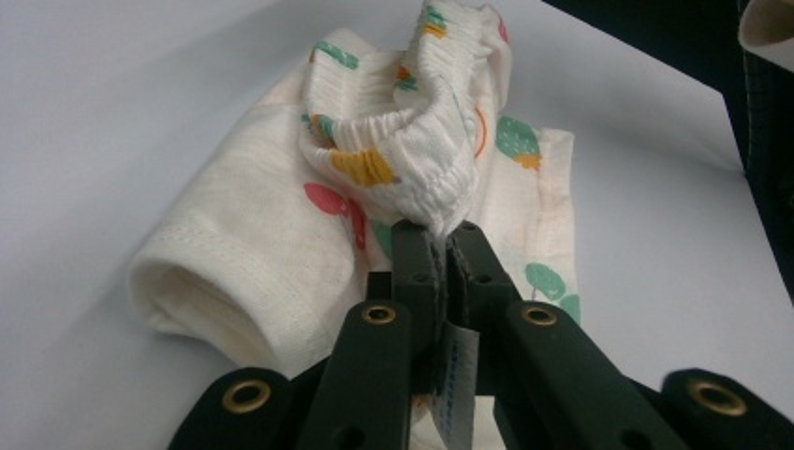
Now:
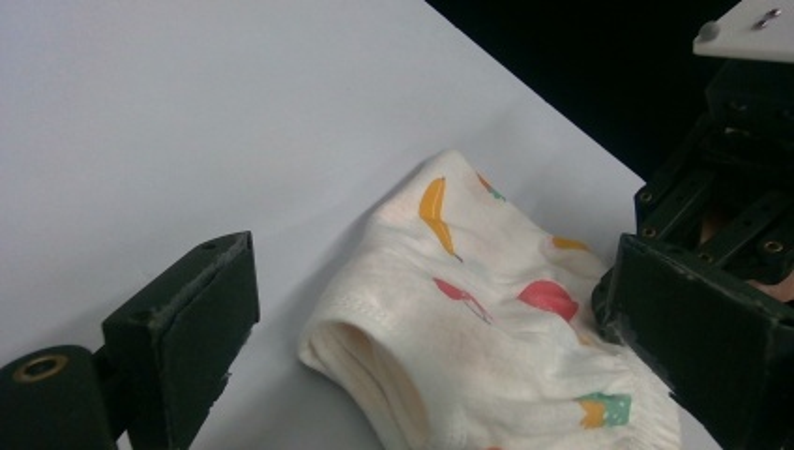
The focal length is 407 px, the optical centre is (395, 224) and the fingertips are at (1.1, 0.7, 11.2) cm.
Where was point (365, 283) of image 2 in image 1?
[197, 204]
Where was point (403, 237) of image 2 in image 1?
[268, 131]
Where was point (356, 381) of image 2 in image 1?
[231, 333]
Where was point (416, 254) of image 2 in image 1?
[282, 151]
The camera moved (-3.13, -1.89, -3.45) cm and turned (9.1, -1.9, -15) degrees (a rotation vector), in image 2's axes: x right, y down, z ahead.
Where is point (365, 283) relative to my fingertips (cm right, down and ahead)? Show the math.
In image 1: (197, 204)
Lens distortion: small
With the camera's turn undone = (197, 204) rotated by (-9.1, 1.9, 15) degrees = (218, 220)
Parallax in x = 218 − 365 = -147 px
Pixels from centre = 218 − 395 = -177 px
Depth = (focal length × move right − pixels from centre × move ahead) ÷ parallax = (407 × (-3.13) − (-177) × (-3.45)) ÷ (-147) = (-1273.91 − 610.65) ÷ (-147) = -1884.56 ÷ (-147) = 12.8 cm
Right of the camera = (x − centre x) × depth ÷ focal length = (365 − 395) × 12.8 ÷ 407 = -0.9 cm
Down from the camera = (y − centre y) × depth ÷ focal length = (283 − 224) × 12.8 ÷ 407 = 1.9 cm
Offset = (right, down, depth) − fingertips = (-0.9, 1.9, 12.8) − (1.1, 0.7, 11.2) = (-2.0, 1.2, 1.6) cm
If I closed now, would that point be between the fingertips? maybe
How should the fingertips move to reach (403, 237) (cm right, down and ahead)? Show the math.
In image 1: (268, 131)
Lens distortion: small
With the camera's turn undone = (268, 131) rotated by (-9.1, 1.9, 15) degrees = (305, 170)
Parallax in x = 305 − 403 = -98 px
Pixels from centre = 305 − 395 = -90 px
Depth = (focal length × move right − pixels from centre × move ahead) ÷ parallax = (407 × (-3.13) − (-90) × (-3.45)) ÷ (-98) = (-1273.91 − 310.5) ÷ (-98) = -1584.41 ÷ (-98) = 16.2 cm
Right of the camera = (x − centre x) × depth ÷ focal length = (403 − 395) × 16.2 ÷ 407 = 0.3 cm
Down from the camera = (y − centre y) × depth ÷ focal length = (237 − 224) × 16.2 ÷ 407 = 0.5 cm
Offset = (right, down, depth) − fingertips = (0.3, 0.5, 16.2) − (1.1, 0.7, 11.2) = (-0.8, -0.2, 5.0) cm
If I closed now, would that point be between the fingertips? no
